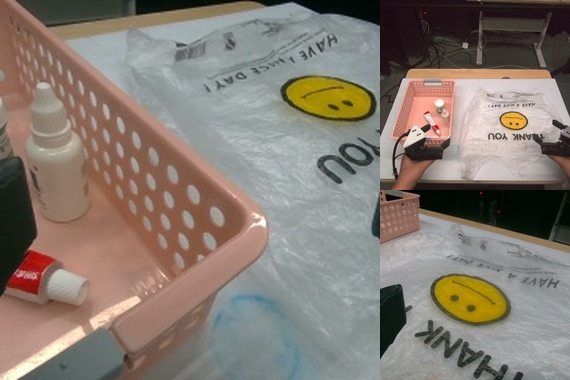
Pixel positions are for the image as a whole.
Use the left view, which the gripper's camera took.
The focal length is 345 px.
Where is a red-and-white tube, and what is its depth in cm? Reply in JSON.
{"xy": [37, 279], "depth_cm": 16.3}
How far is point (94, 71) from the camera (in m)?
0.187
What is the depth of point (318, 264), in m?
0.213
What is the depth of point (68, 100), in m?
0.223
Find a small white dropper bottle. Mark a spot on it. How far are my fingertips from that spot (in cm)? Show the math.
Where the fingertips would meet: pixel (202, 175), depth ≈ 10.8 cm
Small white dropper bottle: pixel (56, 166), depth ≈ 18.2 cm
Ahead = object depth − fingertip depth = 18.2 − 10.8 = 7.4 cm
Right of the fingertips ≈ -7.4 cm
Down from the fingertips ≈ -0.8 cm
Distance = √(ahead² + right² + down²) = √(7.4² + (-7.4)² + (-0.8)²) = 10.5 cm
